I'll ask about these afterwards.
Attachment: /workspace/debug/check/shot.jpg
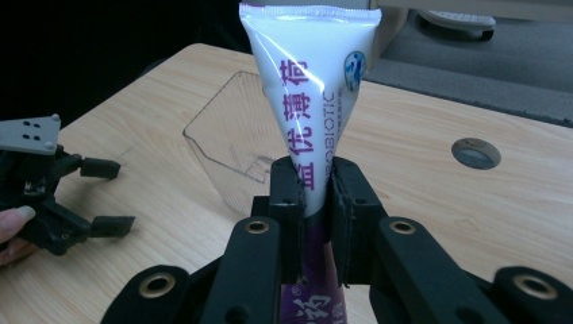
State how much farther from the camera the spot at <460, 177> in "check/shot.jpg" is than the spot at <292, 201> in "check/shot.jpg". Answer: 0.240 meters
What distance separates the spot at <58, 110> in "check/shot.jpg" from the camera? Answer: 1.318 meters
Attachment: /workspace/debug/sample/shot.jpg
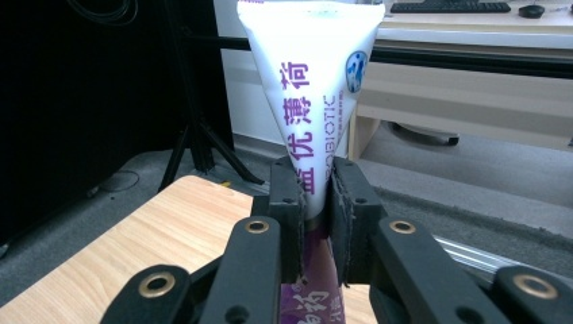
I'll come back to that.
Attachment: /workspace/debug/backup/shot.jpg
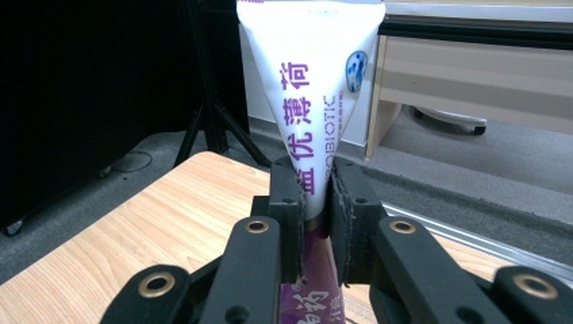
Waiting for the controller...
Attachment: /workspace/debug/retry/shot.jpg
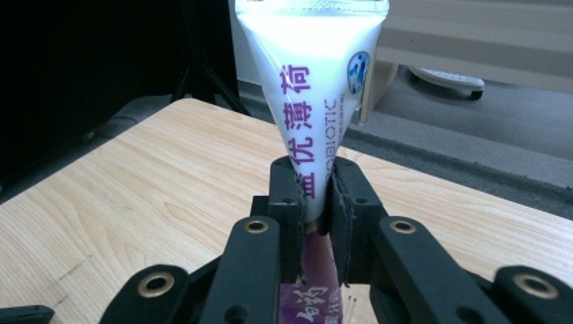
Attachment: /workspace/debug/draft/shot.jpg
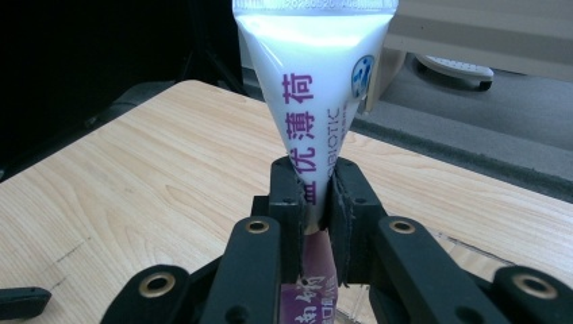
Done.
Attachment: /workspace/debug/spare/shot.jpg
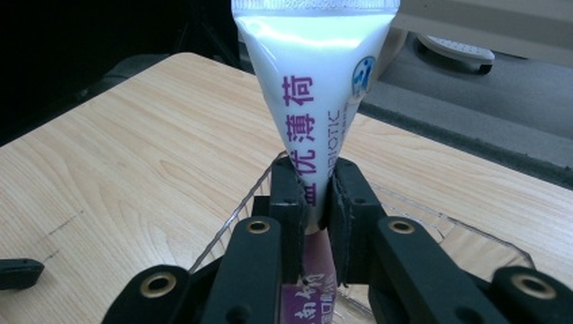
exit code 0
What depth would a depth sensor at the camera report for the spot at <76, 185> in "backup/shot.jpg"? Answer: 1.339 meters
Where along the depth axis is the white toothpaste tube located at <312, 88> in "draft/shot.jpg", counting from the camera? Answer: 0.077 meters
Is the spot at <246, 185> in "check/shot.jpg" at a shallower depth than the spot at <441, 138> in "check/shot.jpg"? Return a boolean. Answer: true
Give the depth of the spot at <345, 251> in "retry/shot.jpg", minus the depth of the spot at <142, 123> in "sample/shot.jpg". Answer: -1.467 meters
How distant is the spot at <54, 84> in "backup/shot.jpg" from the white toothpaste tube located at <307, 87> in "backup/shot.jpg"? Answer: 1.387 meters
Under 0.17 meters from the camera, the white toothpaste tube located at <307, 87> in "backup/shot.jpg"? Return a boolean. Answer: true
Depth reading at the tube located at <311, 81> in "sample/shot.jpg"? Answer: 0.080 meters
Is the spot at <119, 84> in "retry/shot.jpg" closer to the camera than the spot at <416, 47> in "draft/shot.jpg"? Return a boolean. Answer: false
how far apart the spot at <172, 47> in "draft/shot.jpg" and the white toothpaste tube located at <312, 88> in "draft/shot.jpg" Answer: 1.656 meters
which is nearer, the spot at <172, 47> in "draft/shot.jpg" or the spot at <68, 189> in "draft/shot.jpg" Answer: the spot at <68, 189> in "draft/shot.jpg"
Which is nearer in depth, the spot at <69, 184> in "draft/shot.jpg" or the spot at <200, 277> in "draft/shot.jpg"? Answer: the spot at <200, 277> in "draft/shot.jpg"
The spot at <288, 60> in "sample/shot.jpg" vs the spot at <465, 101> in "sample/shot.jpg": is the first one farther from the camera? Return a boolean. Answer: false
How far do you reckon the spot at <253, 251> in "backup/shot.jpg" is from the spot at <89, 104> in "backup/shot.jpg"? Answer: 1.465 meters
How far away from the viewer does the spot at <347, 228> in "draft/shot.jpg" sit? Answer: 0.078 meters
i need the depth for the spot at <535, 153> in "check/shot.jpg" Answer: 0.325 meters
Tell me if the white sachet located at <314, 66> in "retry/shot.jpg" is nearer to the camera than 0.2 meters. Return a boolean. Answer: true
